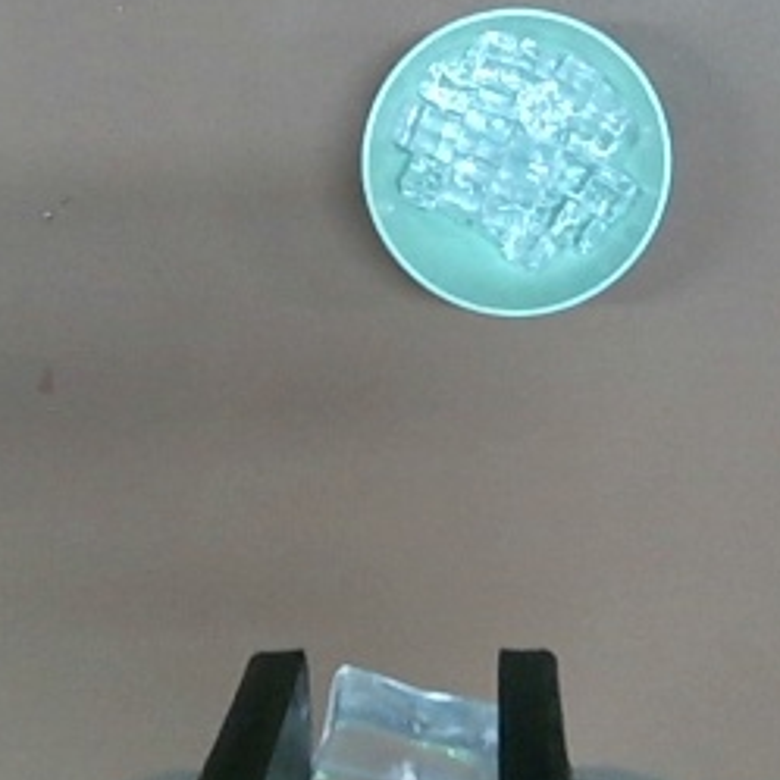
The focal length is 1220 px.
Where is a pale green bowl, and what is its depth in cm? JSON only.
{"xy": [443, 252], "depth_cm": 55.8}
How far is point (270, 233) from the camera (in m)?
0.591
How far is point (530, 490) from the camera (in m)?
0.616
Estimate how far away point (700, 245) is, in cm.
58.7
